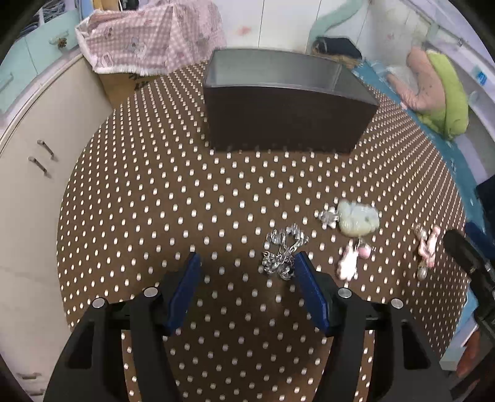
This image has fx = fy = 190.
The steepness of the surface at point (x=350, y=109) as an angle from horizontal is 89°.
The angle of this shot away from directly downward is 27°.
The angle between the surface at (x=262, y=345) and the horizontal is 0°.
